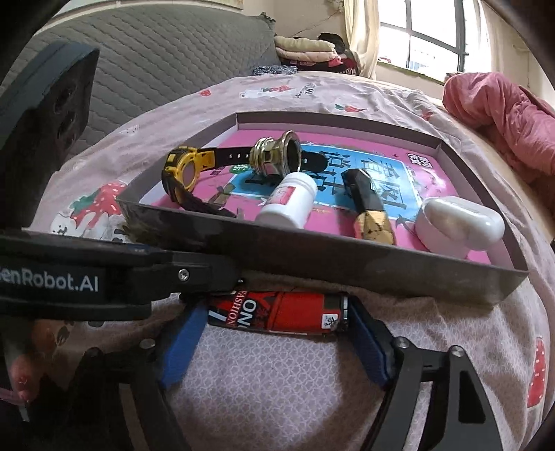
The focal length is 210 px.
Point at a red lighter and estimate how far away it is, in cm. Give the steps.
Location: (277, 311)
Edges: (277, 333), (278, 291)
Size in pixels = sqrt((278 - 277)^2 + (333 - 291)^2) = 42 px
Real size ≈ 2.2 cm
Distance = focal length * real size / size in pixels = 210 * 2.2 / 42 = 11.0 cm
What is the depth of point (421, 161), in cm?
20.4
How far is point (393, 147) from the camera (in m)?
0.23
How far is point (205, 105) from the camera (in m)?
0.42
